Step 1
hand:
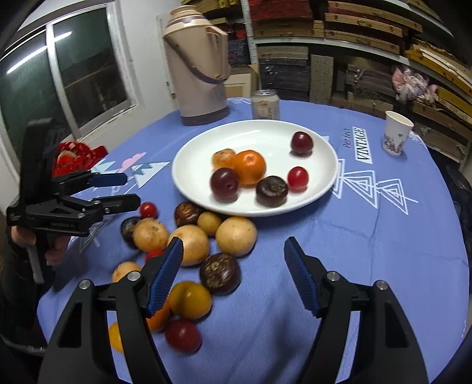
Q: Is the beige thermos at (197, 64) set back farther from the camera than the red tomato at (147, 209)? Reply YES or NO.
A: YES.
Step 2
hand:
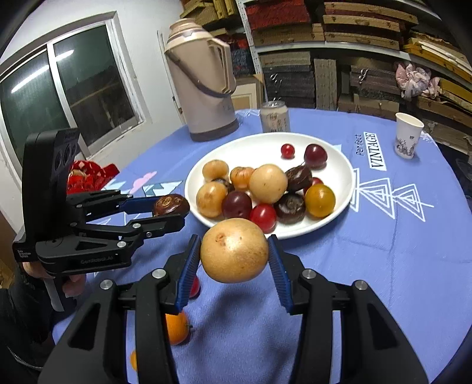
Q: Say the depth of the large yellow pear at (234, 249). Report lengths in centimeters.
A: 9.8 cm.
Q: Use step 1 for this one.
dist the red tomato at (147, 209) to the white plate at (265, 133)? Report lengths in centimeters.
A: 26.4 cm.
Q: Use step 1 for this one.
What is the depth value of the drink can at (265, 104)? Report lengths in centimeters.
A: 34.8 cm.
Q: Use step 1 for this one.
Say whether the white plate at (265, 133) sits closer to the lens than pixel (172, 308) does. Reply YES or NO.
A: NO.
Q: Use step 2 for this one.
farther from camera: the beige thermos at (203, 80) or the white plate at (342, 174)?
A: The beige thermos.
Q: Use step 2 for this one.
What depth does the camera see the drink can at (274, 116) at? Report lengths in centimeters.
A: 34.6 cm.
